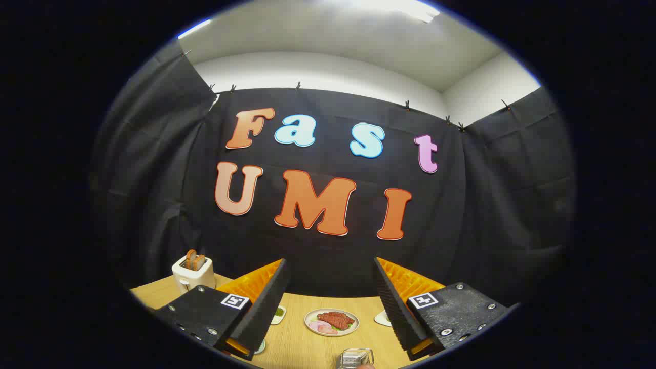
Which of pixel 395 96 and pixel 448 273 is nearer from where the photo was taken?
pixel 448 273

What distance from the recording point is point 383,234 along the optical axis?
2.815ft

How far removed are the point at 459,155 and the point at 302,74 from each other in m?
1.680

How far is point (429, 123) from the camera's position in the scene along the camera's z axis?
1040 mm

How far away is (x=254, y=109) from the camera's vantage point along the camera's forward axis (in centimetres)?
96.7

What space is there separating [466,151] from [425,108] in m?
0.778

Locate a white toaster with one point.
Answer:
(192, 274)

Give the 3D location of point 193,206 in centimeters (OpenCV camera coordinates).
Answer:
(-89.7, 11.5, 80.8)

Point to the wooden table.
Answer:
[296, 343]

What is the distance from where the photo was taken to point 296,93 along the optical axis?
101.2 centimetres

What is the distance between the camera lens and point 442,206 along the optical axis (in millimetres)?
916

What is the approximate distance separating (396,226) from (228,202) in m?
0.965

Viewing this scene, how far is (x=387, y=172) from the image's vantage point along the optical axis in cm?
92.1

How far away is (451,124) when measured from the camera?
107.2 cm

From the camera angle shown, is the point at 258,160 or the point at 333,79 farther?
the point at 333,79

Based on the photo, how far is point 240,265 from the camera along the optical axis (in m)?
0.775

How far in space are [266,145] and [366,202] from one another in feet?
2.248

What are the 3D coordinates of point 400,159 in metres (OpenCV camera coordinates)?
(0.414, -0.224, 0.946)

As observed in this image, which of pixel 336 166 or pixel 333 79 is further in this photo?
pixel 333 79
